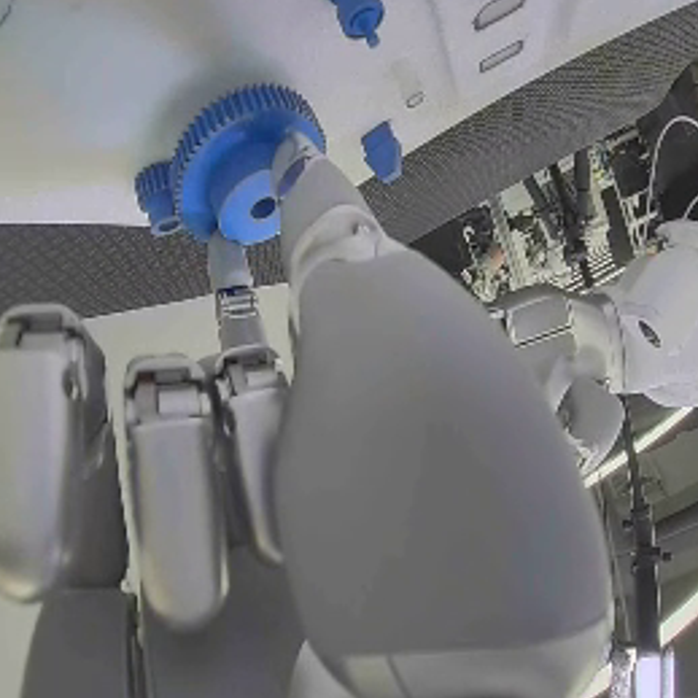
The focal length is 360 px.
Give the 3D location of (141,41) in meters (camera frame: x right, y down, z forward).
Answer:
(-0.058, -0.068, 0.077)

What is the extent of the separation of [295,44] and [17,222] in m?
0.130

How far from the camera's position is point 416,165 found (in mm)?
294

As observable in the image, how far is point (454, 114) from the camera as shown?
0.699 feet

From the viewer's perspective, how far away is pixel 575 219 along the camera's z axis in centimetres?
64.9

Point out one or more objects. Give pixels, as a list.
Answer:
- gear (246,168)

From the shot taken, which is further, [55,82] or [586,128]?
[586,128]

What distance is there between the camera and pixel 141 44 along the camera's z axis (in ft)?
0.254

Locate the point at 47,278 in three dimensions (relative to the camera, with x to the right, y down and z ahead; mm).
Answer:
(-188, -32, 178)

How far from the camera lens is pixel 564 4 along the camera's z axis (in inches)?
4.94

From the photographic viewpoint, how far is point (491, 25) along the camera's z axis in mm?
127

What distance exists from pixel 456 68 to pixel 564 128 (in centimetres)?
29.5

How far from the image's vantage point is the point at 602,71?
234mm

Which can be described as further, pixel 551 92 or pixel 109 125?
pixel 551 92

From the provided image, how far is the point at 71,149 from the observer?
96 millimetres

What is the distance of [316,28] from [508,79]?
14.1 cm

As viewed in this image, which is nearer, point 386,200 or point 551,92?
point 551,92

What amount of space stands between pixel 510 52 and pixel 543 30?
2.0 cm
